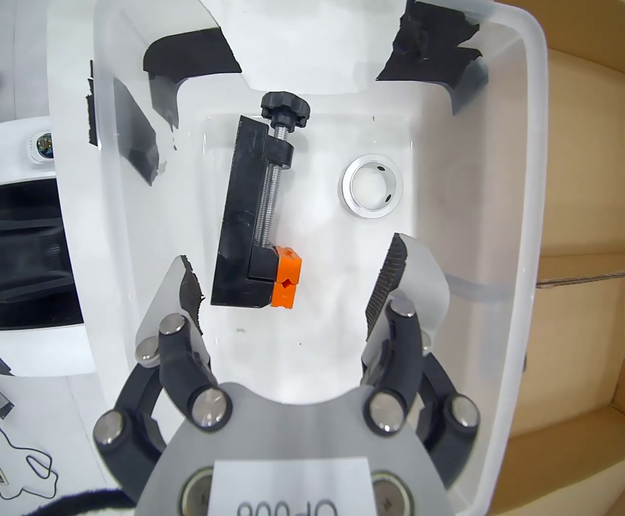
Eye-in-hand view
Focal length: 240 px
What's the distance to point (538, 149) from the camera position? 4.0 in
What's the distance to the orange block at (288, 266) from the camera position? 5.5 in
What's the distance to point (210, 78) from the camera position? 6.9 in
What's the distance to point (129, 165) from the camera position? 4.0 in
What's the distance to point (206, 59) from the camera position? 4.9 in
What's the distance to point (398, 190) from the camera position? 7.5 in
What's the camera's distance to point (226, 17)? 6.7 in
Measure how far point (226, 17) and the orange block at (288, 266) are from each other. 7.7 in
